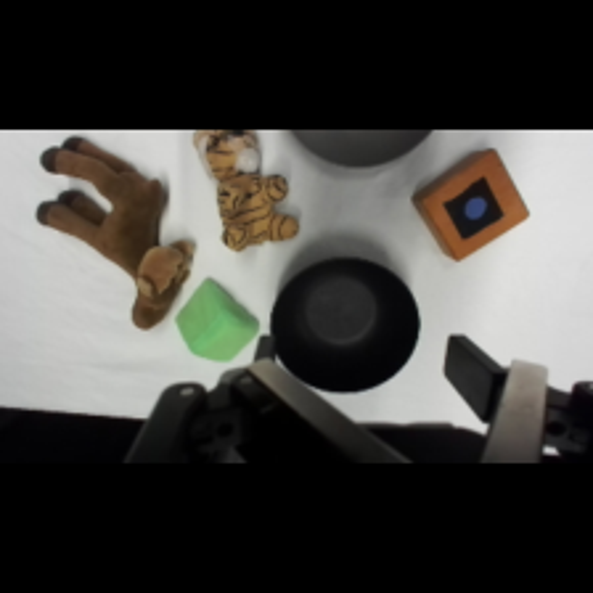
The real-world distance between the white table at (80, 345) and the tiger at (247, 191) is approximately 35.1 cm.
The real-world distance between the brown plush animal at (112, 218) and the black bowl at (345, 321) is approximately 31.4 cm.
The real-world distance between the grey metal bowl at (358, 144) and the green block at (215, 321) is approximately 27.2 cm.
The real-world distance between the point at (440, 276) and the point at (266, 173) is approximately 26.1 cm.
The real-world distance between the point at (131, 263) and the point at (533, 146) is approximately 48.8 cm.
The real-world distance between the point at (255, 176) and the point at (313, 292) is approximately 16.3 cm.
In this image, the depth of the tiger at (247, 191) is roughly 34.6 cm.
